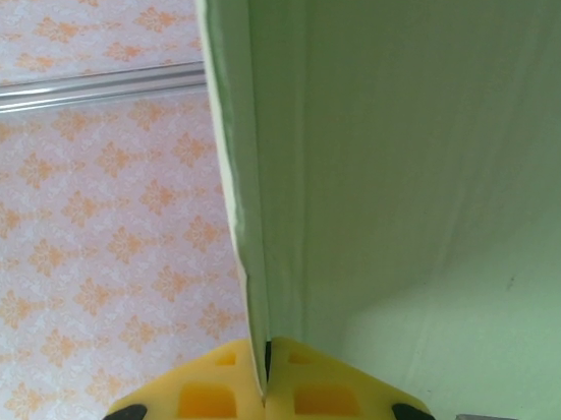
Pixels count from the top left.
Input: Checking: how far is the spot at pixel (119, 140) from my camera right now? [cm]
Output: 64.4
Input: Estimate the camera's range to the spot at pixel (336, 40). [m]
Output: 0.064
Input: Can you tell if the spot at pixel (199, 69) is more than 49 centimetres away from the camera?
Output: Yes.
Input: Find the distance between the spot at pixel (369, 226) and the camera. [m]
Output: 0.090
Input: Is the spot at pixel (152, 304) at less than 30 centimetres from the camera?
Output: No.
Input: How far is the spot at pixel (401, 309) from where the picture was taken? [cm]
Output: 11.1
